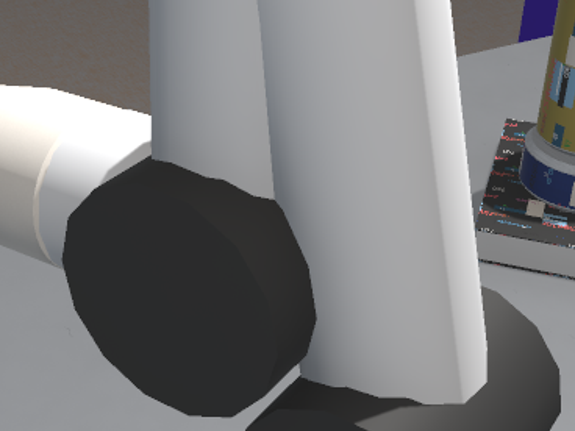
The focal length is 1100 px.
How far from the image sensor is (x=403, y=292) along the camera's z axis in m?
0.346

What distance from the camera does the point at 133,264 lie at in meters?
0.362

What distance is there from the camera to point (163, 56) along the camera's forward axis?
34.3 cm

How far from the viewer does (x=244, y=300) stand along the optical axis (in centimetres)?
34.1

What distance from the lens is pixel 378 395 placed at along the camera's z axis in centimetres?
36.2
